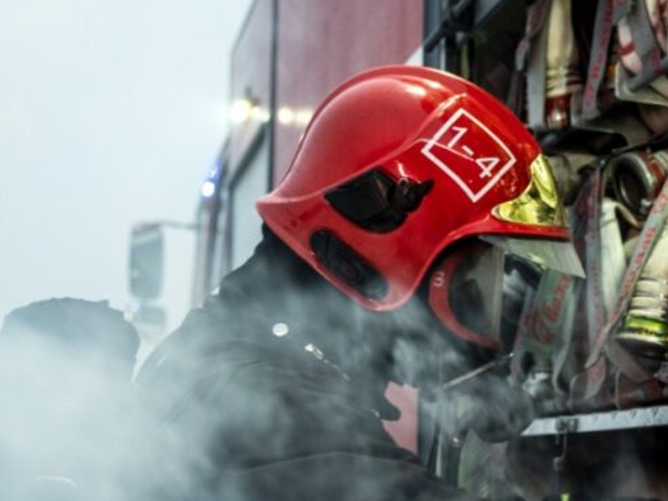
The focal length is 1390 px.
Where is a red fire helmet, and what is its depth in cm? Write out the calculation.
Pixel: (415, 184)
Endpoints: (258, 203), (552, 178)
Size in the image = sqrt((552 - 258)^2 + (203 - 178)^2) = 295 px
Physical size ≈ 29.8 cm
Depth = focal length * physical size / size in the image = 1390 * 29.8 / 295 = 140.4 cm
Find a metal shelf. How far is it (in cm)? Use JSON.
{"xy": [664, 415], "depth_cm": 144.6}
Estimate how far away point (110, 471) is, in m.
1.236
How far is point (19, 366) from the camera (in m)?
1.192
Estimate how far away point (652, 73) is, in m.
1.622
